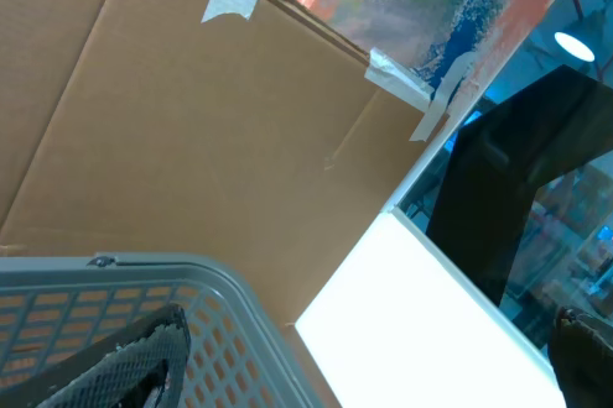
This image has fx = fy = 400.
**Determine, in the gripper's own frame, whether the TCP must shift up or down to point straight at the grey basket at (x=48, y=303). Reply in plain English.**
In the tool frame, pointing straight at the grey basket at (x=48, y=303) requires the gripper to move down.

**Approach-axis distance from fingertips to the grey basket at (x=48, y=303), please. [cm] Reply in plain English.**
The grey basket at (x=48, y=303) lies ahead of the gripper tips, along the gripper axis, by 22.9cm.

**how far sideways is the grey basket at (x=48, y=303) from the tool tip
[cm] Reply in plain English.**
The arm's lateral step to align the jaws with the grey basket at (x=48, y=303) is 31.3cm left.

